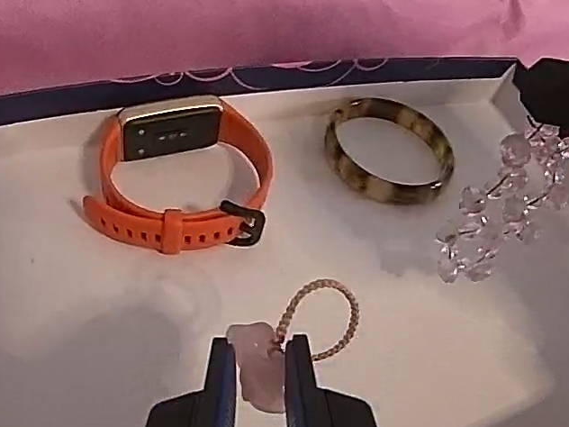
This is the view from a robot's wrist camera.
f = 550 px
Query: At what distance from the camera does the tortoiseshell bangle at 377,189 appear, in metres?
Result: 0.225 metres
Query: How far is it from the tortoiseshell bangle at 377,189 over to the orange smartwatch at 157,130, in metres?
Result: 0.093 metres
